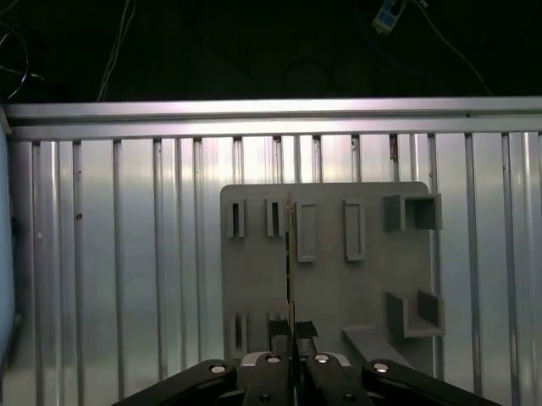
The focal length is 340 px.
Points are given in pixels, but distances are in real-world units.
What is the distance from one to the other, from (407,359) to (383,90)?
105.0 cm

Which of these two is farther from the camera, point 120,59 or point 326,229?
point 120,59

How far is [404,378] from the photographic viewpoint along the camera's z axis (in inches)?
3.97

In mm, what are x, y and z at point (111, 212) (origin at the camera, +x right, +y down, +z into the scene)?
(-158, 6, 330)

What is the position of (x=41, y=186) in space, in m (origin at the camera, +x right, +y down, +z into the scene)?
(-0.227, -0.020, 0.328)

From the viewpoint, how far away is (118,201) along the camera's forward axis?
33.3cm

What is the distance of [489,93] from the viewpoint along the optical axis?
47.10 inches

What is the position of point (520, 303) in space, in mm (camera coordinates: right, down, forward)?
(258, 99, 342)

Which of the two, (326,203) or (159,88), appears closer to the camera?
(326,203)

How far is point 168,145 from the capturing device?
33.3cm

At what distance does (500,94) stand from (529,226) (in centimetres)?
111.1

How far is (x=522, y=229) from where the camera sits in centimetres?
34.4

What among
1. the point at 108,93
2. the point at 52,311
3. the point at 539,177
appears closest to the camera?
the point at 52,311

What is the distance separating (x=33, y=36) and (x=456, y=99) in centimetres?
138.8

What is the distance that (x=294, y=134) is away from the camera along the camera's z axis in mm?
340

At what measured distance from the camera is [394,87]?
3.862 feet

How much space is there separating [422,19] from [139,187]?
1.271 meters

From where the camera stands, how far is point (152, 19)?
1.164 meters

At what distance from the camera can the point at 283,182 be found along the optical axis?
336mm

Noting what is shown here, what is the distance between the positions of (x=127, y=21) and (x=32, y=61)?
355 millimetres

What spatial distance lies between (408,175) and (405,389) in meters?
0.278

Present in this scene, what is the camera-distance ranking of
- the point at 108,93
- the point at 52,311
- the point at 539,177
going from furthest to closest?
1. the point at 108,93
2. the point at 539,177
3. the point at 52,311

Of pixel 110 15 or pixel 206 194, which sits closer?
pixel 206 194
